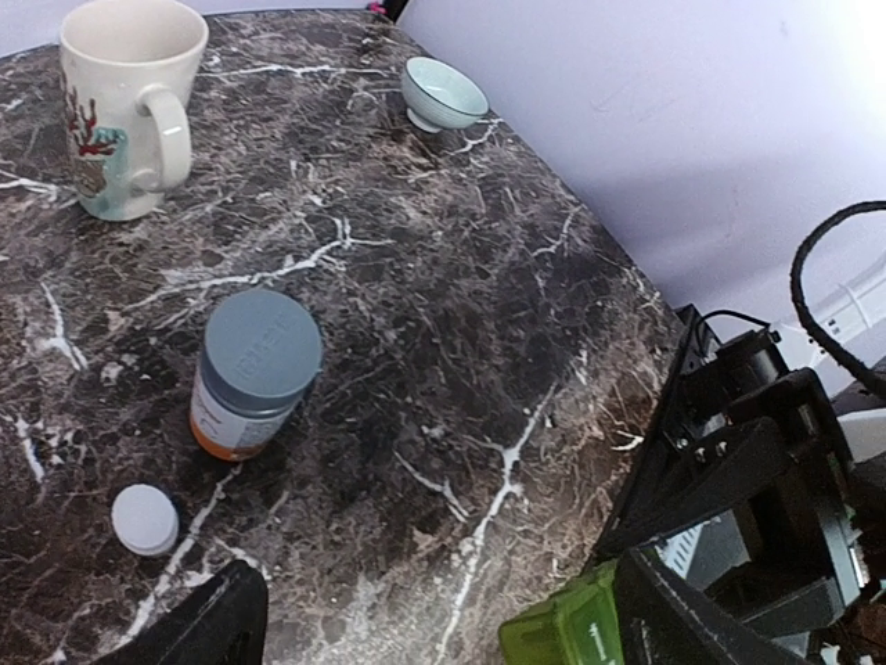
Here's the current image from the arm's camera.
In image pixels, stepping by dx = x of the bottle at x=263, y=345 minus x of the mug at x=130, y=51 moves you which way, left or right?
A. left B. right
B
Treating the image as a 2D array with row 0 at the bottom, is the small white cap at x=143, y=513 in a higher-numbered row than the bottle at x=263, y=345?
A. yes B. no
B
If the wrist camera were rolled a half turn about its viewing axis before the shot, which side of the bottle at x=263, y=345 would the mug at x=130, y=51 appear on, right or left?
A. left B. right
B
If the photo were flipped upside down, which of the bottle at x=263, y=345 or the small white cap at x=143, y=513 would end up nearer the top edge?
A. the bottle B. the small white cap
B
